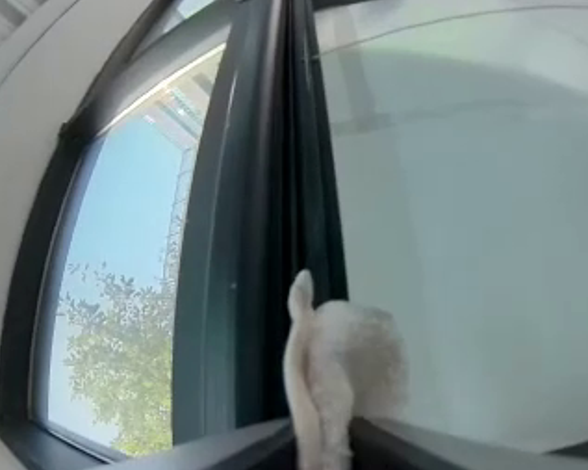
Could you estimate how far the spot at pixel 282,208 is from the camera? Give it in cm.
23.0 cm
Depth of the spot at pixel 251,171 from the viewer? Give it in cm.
23.1 cm
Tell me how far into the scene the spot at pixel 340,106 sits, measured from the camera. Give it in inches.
14.7 in
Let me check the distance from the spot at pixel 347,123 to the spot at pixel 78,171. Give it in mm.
906 mm
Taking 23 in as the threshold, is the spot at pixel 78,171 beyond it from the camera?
Yes
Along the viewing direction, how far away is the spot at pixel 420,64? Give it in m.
0.364 m
